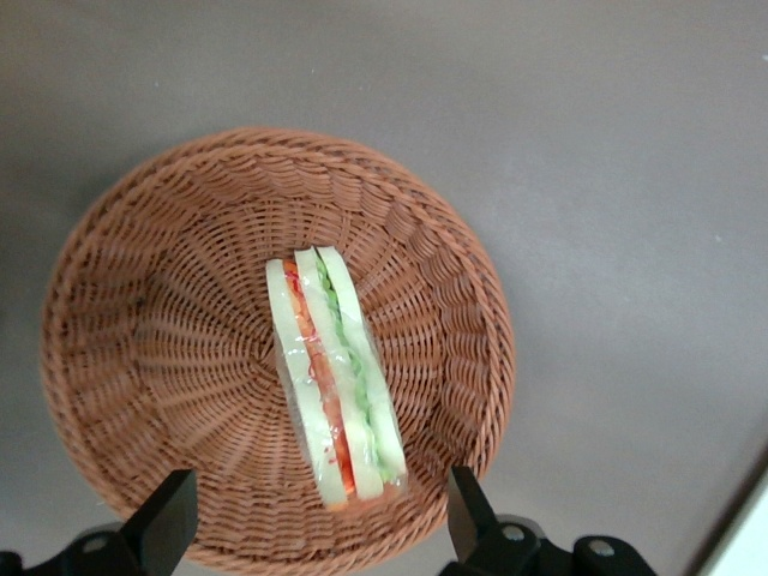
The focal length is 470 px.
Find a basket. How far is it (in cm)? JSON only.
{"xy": [144, 360], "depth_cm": 32.7}
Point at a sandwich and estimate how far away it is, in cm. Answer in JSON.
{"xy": [334, 373], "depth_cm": 24.3}
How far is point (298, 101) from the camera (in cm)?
30.6
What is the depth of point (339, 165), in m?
0.260
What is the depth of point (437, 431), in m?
0.328
